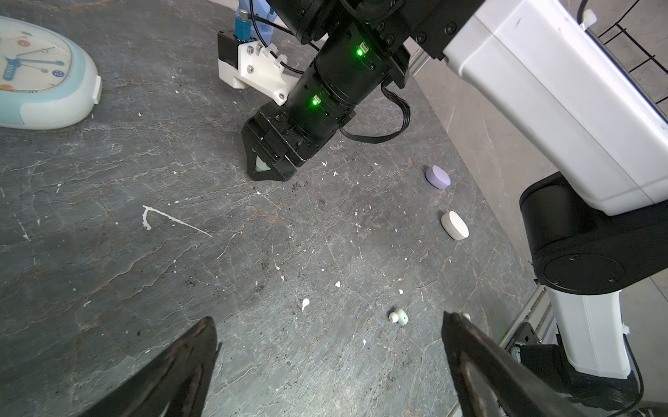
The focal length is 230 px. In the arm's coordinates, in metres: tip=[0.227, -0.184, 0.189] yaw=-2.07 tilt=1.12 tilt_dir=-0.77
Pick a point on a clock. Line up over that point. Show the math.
Clock: at (66, 81)
Going straight down, the gripper lands at: (241, 351)
Gap right in the picture ~ -0.208 m
Gap up in the picture ~ 0.199 m
Picture right, in the arm's axes = (cos(yaw), sin(yaw)) = (cos(-2.07), sin(-2.07)) = (-0.479, -0.878)
Picture up, in the arm's axes = (-sin(yaw), cos(yaw)) = (0.878, -0.479)
Move = gap right * picture right + gap up * picture up = -0.208 * (-0.479, -0.878) + 0.199 * (0.878, -0.479) = (0.274, 0.087) m
Target = tip + move = (0.227, -0.184) + (0.274, 0.087) = (0.501, -0.097) m
Distance to move = sqrt(0.274**2 + 0.087**2) = 0.287 m
Lined up before moving (within 0.02 m)? 0.287 >= 0.02, so no
